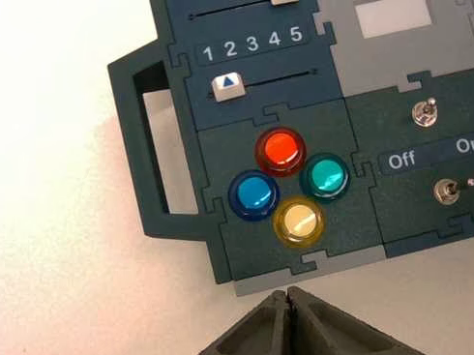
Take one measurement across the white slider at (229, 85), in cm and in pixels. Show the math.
Actual size ~ 2.0 cm
Endpoints: (212, 90), (243, 82)
Apparent size = sqrt((243 - 212)**2 + (90 - 82)**2) = 32 px
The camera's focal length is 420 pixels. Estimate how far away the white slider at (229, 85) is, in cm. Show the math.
Depth = focal length * actual size / apparent size = 420 * 2.0 / 32 = 26.2 cm
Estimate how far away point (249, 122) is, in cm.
27.1
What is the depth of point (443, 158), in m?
0.27
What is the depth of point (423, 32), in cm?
28.1
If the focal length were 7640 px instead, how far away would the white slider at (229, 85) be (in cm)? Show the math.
Depth = focal length * actual size / apparent size = 7640 * 2.0 / 32 = 477.5 cm
